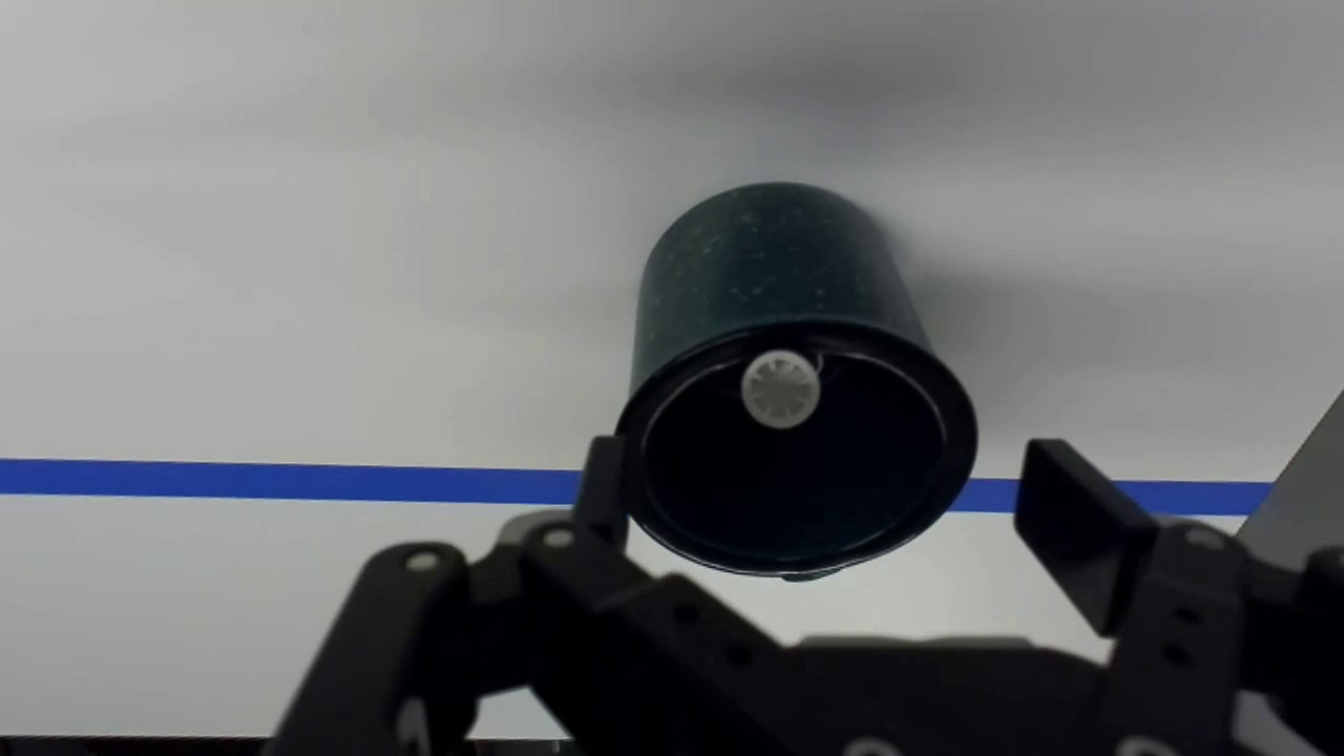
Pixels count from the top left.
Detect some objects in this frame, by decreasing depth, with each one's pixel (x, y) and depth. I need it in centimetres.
dark green mug: [791, 412]; 18.6 cm
white plastic cap: [781, 389]; 18.6 cm

